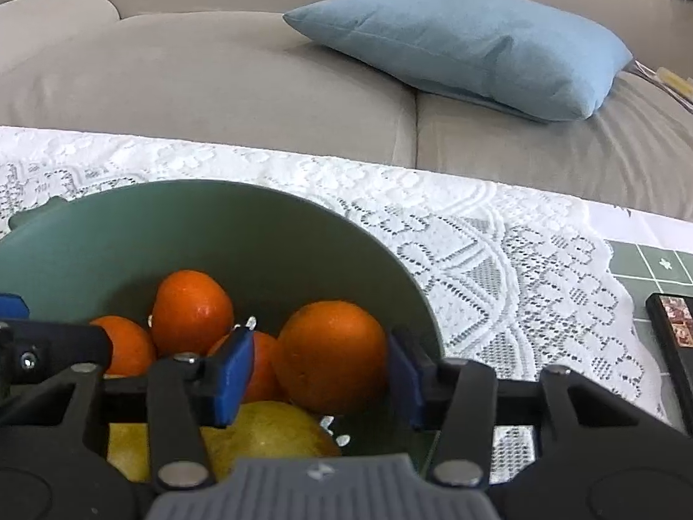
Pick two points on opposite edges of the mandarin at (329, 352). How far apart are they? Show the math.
True size ≈ 4.3 cm
Edges: (329, 300), (329, 414)
Size in pixels = 414 - 300 = 114 px
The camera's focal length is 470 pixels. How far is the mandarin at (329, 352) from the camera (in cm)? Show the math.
Distance from the camera = focal length * true size / size in pixels = 470 * 4.3 / 114 = 17.7 cm
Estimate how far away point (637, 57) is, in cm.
92.5
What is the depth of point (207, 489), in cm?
5.1
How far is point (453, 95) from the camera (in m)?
0.576
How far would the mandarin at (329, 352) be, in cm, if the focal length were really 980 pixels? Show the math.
Distance from the camera = focal length * true size / size in pixels = 980 * 4.3 / 114 = 37.0 cm
